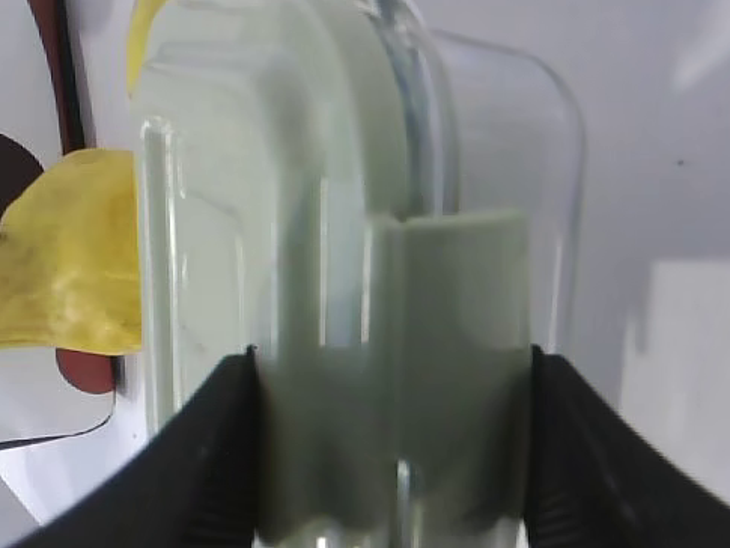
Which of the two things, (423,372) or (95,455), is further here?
(95,455)

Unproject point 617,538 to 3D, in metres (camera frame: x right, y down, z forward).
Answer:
(0.024, 0.025, 0.071)

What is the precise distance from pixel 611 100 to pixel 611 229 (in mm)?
26

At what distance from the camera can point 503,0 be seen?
15.7 cm

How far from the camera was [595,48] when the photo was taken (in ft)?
0.47

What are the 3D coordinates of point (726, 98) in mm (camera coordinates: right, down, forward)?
(63, -31, 126)

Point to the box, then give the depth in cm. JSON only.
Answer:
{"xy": [351, 213], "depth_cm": 9.1}

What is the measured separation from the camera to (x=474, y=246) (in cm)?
9.2

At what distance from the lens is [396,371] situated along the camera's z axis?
0.301ft

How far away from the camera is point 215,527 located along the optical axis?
87 millimetres

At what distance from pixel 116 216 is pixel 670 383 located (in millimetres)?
176

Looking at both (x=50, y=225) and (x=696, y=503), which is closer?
(x=696, y=503)

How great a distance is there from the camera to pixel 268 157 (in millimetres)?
98

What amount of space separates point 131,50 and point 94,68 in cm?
11.8

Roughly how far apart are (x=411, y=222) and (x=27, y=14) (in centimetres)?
30.2

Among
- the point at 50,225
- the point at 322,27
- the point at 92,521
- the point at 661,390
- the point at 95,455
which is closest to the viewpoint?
the point at 92,521

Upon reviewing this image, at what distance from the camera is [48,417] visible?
1.151ft

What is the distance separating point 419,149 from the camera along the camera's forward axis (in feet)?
0.31
